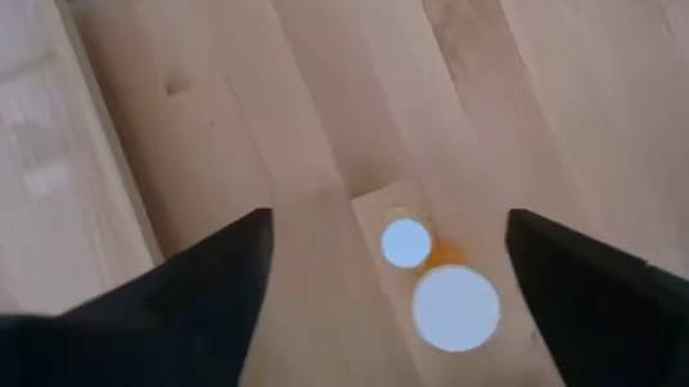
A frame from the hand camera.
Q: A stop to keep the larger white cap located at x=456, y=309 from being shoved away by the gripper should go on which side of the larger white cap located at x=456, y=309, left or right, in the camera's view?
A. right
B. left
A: A. right
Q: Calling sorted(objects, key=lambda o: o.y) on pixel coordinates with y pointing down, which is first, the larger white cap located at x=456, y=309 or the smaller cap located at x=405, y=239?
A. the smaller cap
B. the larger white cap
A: A. the smaller cap
